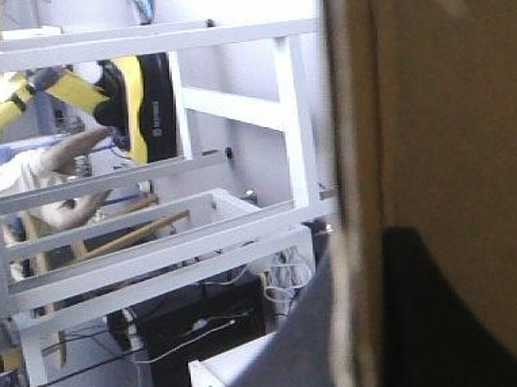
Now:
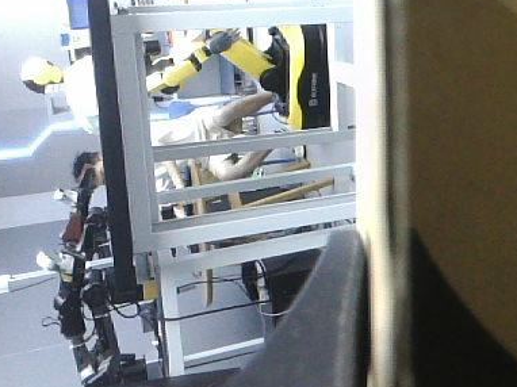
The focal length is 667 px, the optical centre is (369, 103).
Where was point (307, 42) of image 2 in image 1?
[145, 71]
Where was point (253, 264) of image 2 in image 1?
[121, 313]
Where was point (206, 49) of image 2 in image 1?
[29, 87]
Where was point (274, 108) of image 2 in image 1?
[112, 143]
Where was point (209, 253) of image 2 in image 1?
[70, 309]
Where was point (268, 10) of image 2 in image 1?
[119, 39]
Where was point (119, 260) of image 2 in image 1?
out of view
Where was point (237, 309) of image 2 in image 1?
[106, 364]
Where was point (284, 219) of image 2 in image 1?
[155, 256]
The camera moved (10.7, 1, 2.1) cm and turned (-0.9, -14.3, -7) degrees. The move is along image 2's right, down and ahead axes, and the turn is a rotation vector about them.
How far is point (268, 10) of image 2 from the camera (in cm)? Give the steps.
Match in image 1: (119, 39)
Lens distortion: small
Corrected for the turn = (119, 39) rotated by (0.9, 14.3, 7) degrees = (305, 14)
Shift in x = 305 - 268 = 37 px
Pixels from centre = 305 - 369 = -64 px
Depth = (focal length * move right - pixels from centre * move ahead) / shift = (667 * 10.7 - (-64) * 2.1) / 37 = (7136.9 - (-134.4)) / 37 = 7271.3 / 37 = 196.5 cm
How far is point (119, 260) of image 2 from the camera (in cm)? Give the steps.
Match in image 1: out of view, so can't triangulate
Depth ~ 207.4 cm
